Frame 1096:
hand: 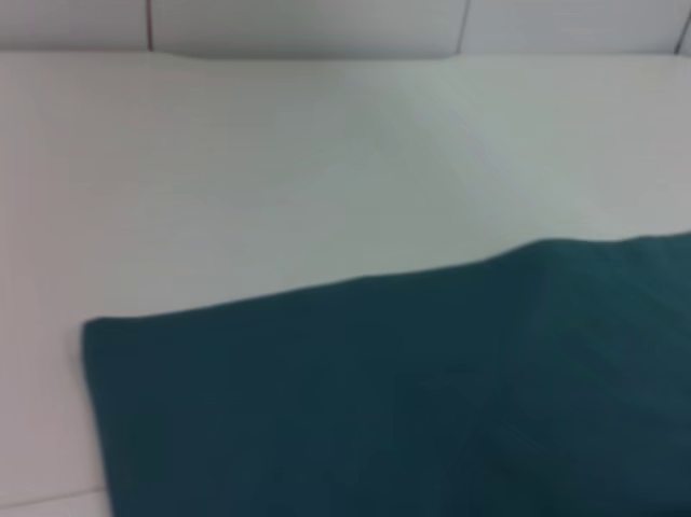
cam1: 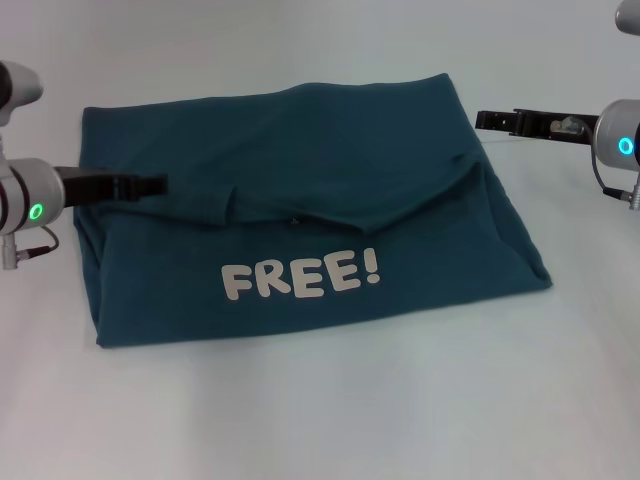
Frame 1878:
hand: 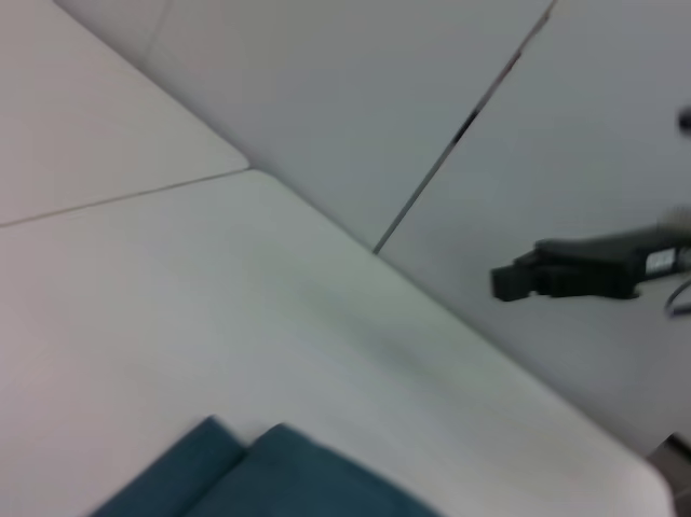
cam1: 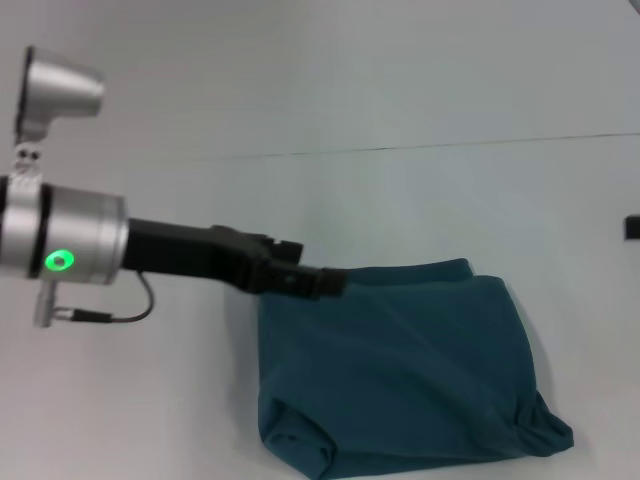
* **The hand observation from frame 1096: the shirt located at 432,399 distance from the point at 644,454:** 10.7 cm
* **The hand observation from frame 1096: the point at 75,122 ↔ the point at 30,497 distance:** 37.8 cm
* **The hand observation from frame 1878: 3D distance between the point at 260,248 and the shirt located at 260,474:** 27.2 cm
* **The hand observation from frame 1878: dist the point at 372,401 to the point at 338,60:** 37.9 cm
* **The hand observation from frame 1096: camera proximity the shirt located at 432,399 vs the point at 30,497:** the point at 30,497
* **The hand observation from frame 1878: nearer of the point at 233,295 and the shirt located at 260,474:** the shirt located at 260,474
